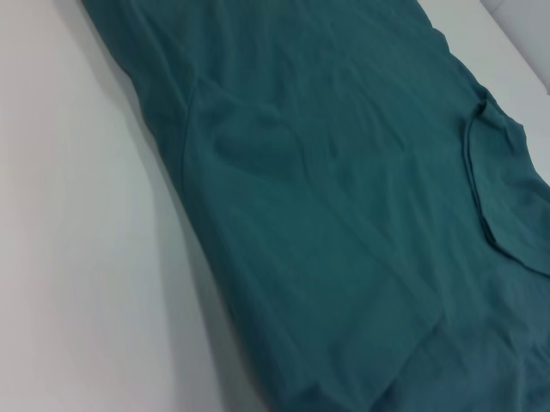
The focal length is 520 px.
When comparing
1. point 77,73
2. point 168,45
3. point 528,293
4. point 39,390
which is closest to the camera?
point 39,390

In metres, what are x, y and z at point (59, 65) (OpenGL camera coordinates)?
(-0.106, 0.073, -0.268)

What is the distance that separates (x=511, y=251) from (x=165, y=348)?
1.048 feet

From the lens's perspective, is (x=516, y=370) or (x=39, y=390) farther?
(x=516, y=370)

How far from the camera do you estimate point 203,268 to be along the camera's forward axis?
24.9 centimetres

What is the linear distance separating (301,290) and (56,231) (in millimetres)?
120

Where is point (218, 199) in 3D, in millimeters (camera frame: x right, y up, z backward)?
(-26, 5, -266)

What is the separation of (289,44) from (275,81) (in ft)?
0.207

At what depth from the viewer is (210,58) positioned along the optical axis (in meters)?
0.339

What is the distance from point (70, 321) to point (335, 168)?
20.7 cm

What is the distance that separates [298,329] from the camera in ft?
0.822

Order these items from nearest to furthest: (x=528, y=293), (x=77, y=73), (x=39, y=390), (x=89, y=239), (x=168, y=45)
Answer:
1. (x=39, y=390)
2. (x=89, y=239)
3. (x=77, y=73)
4. (x=168, y=45)
5. (x=528, y=293)

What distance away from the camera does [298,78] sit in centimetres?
39.4

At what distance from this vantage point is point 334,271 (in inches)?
11.48

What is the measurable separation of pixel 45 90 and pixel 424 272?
0.806 ft

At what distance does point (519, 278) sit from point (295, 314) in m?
0.239

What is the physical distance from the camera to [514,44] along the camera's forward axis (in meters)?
0.913

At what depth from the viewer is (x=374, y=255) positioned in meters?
0.321

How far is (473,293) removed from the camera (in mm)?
361

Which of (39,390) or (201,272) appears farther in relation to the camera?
(201,272)

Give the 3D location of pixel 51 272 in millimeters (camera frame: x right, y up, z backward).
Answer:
(-84, -24, -205)

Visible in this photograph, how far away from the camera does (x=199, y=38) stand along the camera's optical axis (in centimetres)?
34.6

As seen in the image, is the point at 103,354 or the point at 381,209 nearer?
the point at 103,354
